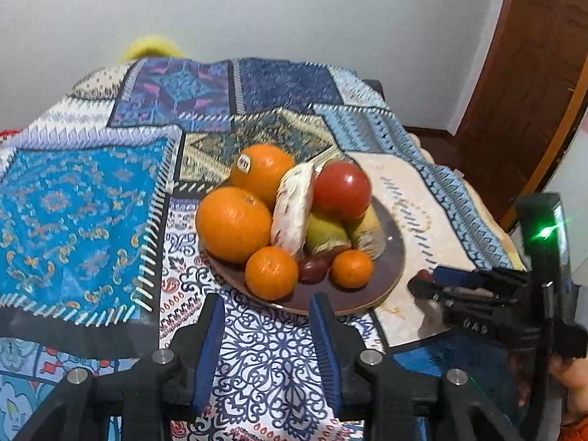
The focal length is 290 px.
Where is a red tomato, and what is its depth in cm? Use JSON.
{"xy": [341, 188], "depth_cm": 22.6}
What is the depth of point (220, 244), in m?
0.209
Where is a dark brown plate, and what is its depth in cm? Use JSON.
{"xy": [391, 272], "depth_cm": 24.1}
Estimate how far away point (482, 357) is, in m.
0.204
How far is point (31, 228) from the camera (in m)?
0.212
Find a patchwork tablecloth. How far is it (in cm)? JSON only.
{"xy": [67, 215], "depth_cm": 24.3}
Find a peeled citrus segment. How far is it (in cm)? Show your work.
Location: (292, 210)
Opposite edges: (276, 205), (309, 212)
Size in pixels = √((309 - 276)² + (212 - 205)²) = 34 px
Real size ≈ 2.6 cm
Depth = focal length × real size / size in pixels = 290 × 2.6 / 34 = 22.2 cm
